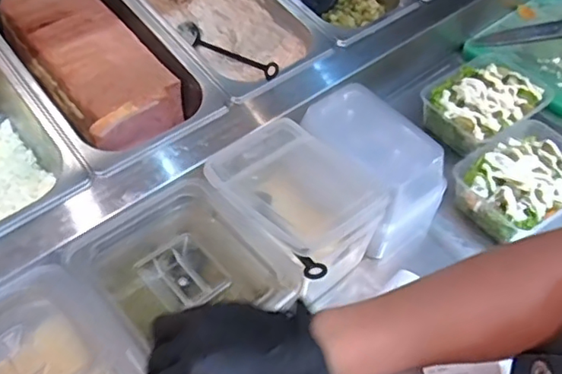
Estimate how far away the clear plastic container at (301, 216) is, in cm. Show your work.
Edge pixels: (252, 131), (358, 263)
True span ≈ 18.1 cm
Span in the image = √((358 − 252)² + (263 − 131)²) = 169 px
Focal length ≈ 570 px
Depth = focal length × true span / span in the image = 570 × 18.1 / 169 = 61.0 cm
